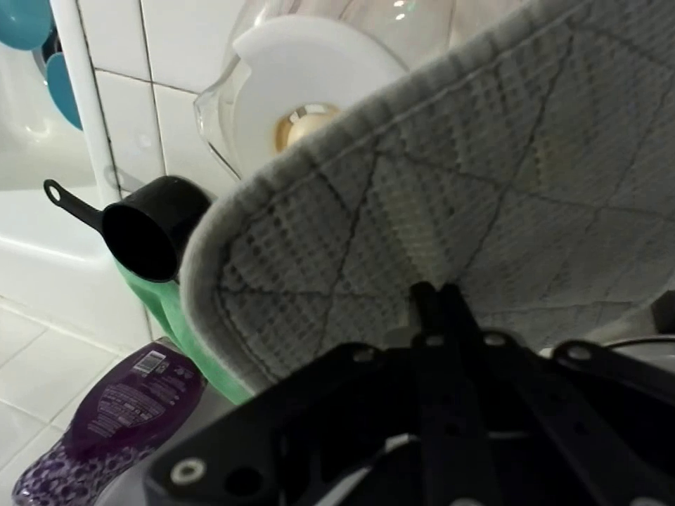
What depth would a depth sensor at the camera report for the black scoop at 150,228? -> 44.3 cm.
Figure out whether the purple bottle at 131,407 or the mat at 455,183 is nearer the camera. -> The mat.
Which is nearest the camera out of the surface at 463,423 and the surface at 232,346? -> The surface at 463,423.
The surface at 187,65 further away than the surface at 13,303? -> No.
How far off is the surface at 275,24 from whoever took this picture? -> 19.0 cm.
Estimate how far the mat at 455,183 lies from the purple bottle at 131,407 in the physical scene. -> 46.4 cm.
